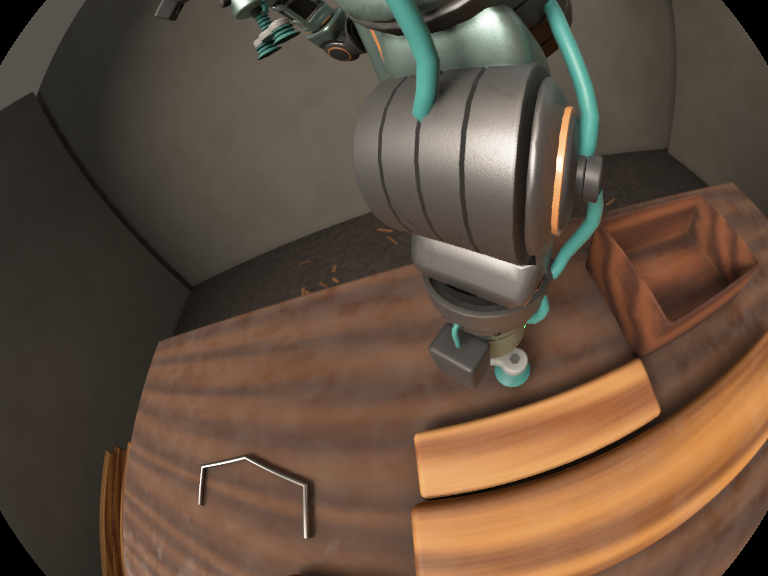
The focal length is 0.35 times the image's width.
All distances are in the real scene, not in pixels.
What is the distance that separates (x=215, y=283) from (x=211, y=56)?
1.935 m

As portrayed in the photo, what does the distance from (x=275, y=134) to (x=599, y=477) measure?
189.9 cm

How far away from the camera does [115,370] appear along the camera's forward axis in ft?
4.205

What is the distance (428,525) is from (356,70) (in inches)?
68.44

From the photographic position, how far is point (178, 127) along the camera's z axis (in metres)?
1.204

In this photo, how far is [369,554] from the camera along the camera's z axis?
0.152 meters

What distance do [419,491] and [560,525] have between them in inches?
4.80

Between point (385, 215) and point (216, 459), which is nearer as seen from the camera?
point (385, 215)

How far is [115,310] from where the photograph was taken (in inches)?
55.76

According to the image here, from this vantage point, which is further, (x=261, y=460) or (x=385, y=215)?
(x=261, y=460)

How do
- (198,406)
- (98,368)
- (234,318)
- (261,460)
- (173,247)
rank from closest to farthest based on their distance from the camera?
(261,460), (198,406), (234,318), (98,368), (173,247)

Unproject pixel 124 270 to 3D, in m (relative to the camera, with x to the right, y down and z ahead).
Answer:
(-2.289, -0.154, 1.567)

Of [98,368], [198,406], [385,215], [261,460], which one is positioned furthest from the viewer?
[98,368]

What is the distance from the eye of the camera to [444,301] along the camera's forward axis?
123mm

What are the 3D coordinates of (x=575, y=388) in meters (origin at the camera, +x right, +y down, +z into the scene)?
(0.158, 0.083, 0.170)

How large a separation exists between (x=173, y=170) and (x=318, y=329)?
6.813 feet

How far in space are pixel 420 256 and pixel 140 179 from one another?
99.19 inches

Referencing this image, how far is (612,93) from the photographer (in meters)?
1.067

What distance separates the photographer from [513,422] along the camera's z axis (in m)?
0.175

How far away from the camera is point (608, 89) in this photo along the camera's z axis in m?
1.054

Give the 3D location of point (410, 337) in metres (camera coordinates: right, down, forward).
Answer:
(0.028, 0.053, 0.283)

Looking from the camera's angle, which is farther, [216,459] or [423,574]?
[216,459]

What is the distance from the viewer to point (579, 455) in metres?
0.137
